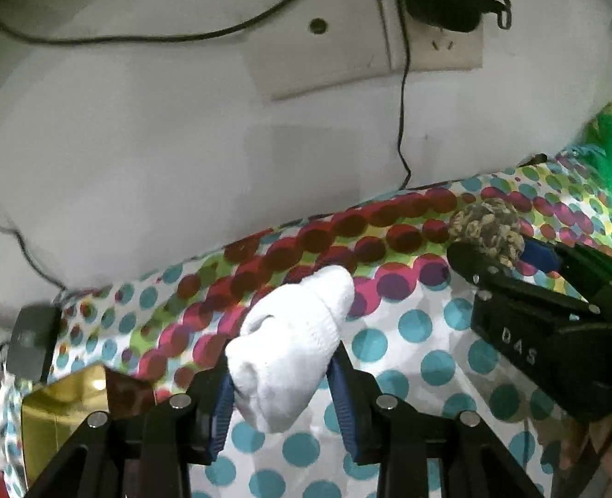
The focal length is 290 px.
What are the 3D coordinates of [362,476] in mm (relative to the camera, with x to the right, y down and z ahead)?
(38, 136, 129)

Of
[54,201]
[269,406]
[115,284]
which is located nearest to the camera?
[269,406]

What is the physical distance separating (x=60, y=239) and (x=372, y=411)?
0.978 ft

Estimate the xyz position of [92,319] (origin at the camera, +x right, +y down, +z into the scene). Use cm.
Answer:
(-23.9, 7.5, 24.5)

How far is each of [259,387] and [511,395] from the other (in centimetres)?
16.9

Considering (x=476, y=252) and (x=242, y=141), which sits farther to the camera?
(x=242, y=141)

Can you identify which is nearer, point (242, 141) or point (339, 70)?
point (339, 70)

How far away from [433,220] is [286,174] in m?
0.130

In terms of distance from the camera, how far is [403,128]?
204 mm

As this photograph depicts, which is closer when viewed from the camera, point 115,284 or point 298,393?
point 298,393

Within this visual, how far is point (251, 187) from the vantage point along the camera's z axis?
223 mm

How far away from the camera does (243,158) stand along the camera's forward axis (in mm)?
199

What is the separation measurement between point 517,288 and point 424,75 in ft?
0.514

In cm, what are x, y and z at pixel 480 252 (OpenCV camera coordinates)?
(10.6, 0.0, 14.9)

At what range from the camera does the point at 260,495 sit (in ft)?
0.425

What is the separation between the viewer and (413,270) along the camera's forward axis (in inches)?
8.08

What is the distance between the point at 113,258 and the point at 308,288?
0.767 ft

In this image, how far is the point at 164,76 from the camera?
136 millimetres

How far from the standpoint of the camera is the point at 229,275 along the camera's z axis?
0.781 feet

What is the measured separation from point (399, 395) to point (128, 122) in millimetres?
253

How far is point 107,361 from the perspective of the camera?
0.210 m

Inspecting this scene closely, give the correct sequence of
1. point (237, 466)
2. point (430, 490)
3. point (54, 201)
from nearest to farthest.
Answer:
point (430, 490) < point (237, 466) < point (54, 201)

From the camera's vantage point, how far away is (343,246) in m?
0.231
